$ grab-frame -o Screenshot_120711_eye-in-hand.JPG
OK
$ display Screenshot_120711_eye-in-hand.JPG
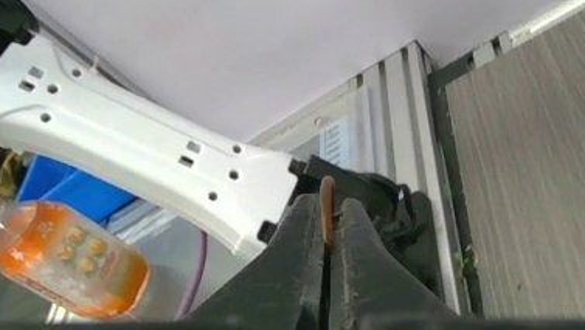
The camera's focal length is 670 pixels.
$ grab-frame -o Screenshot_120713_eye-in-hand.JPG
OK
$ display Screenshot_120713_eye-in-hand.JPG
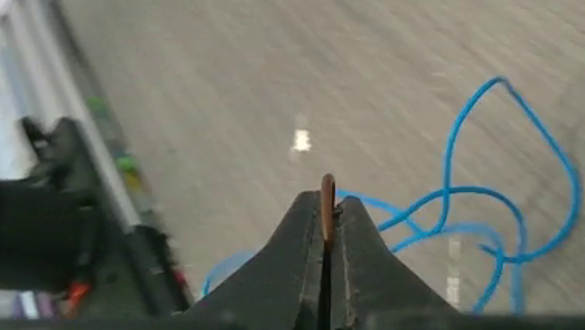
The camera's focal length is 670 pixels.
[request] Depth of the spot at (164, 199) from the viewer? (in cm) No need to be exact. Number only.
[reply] 39
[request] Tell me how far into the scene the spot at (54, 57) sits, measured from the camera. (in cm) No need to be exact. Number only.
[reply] 53
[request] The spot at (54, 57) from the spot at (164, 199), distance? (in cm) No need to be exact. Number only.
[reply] 21
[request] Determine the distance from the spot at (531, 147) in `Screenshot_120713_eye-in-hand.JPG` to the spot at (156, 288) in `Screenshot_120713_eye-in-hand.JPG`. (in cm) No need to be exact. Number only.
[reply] 22
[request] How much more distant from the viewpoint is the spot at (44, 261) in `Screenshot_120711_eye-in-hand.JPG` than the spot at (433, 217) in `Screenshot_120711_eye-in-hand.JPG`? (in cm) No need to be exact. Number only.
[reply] 16
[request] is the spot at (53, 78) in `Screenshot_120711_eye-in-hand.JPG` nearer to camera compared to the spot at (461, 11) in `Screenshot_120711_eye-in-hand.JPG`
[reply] yes
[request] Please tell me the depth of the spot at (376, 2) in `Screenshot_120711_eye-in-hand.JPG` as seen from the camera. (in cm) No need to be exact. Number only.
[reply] 68
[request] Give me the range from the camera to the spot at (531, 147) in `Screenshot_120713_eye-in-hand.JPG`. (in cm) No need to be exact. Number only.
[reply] 23
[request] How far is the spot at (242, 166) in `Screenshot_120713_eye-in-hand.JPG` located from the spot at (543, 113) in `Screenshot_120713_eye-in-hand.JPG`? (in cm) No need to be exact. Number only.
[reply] 16
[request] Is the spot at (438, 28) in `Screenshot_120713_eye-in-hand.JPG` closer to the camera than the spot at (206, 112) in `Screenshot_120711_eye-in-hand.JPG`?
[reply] yes
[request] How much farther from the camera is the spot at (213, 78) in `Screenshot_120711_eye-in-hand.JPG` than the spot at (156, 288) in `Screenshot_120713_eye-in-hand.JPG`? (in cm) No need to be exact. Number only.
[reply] 39
